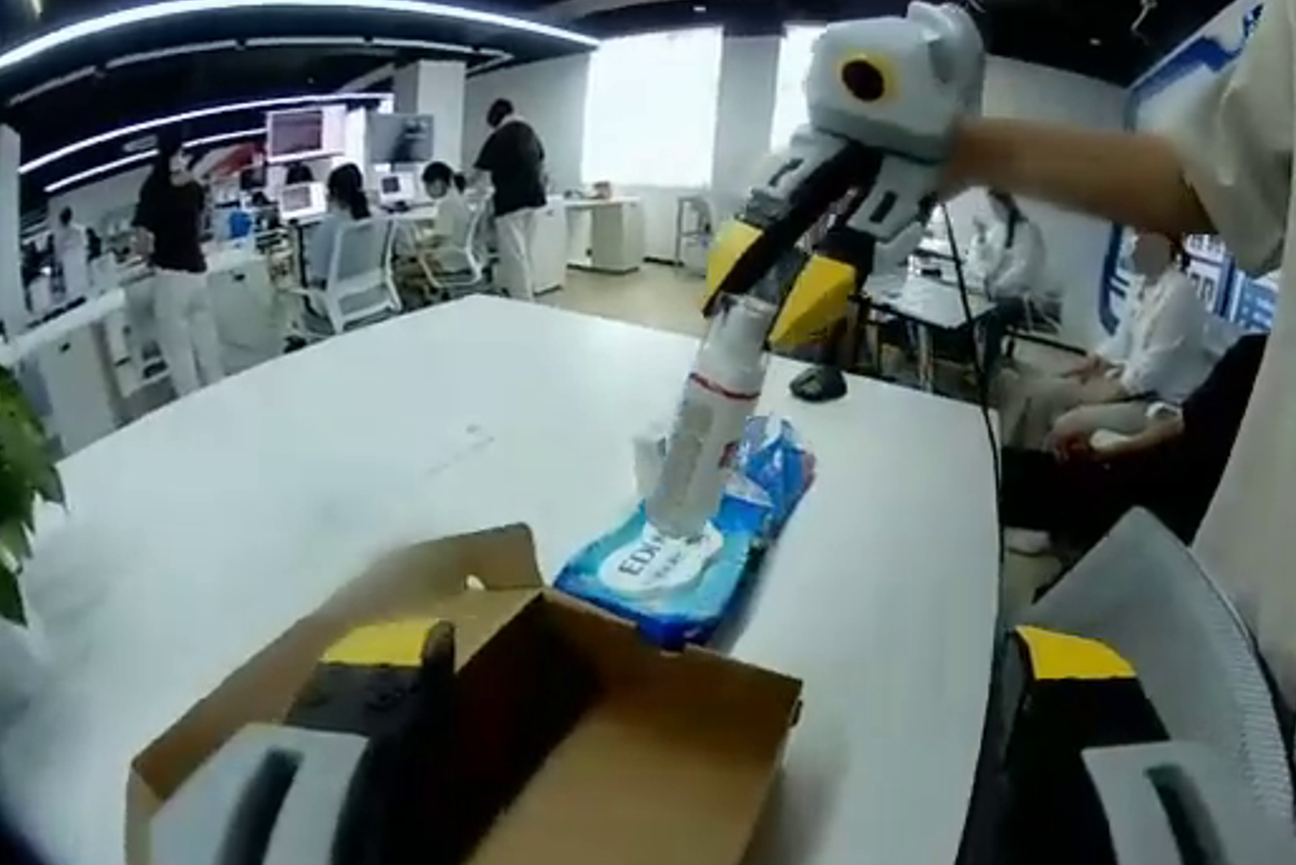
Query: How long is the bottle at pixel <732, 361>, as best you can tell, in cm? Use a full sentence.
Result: The actual length of the bottle at pixel <732, 361> is close to 11 cm.
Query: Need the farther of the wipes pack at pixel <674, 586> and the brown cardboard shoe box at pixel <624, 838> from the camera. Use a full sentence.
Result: Of the wipes pack at pixel <674, 586> and the brown cardboard shoe box at pixel <624, 838>, the more remote from the camera is the wipes pack.
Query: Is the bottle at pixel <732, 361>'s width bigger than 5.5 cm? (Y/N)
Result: N
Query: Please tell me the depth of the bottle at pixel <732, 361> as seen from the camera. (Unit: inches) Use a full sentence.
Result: The bottle at pixel <732, 361> is at a depth of 9 in.
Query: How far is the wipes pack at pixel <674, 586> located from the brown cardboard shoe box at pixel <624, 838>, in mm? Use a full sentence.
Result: Measured point to point, the wipes pack at pixel <674, 586> and the brown cardboard shoe box at pixel <624, 838> are 179 mm apart.
